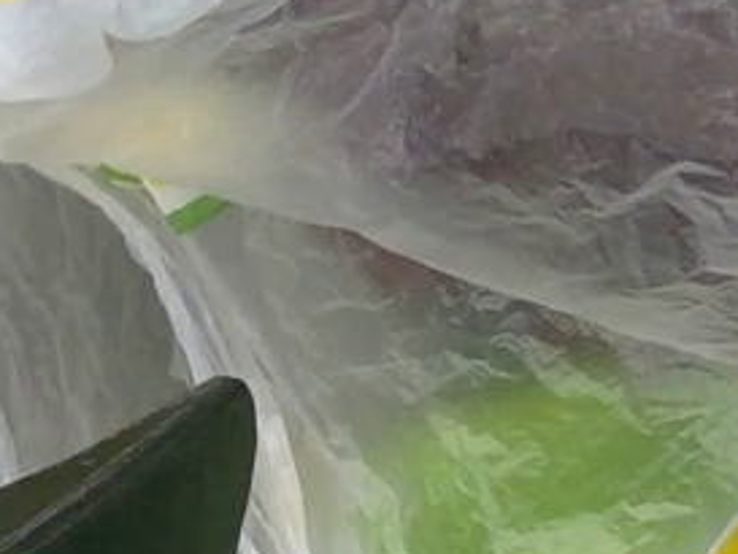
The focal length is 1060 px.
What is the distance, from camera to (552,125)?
0.567ft

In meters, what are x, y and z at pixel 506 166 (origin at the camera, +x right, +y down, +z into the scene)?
(0.023, -0.018, 0.176)

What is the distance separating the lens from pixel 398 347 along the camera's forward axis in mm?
187

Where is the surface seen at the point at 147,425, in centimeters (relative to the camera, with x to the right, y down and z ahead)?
(-2.5, 1.7, 12.7)

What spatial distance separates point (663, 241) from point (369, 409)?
0.060 metres

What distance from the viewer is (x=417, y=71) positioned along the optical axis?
0.584 ft

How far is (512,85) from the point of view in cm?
17.4

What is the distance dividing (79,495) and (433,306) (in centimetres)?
9.0

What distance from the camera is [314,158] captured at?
0.601 feet

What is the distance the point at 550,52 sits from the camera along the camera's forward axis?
0.172 metres

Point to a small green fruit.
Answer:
[528,490]

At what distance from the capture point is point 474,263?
0.179 meters

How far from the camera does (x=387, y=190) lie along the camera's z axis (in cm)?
18.2
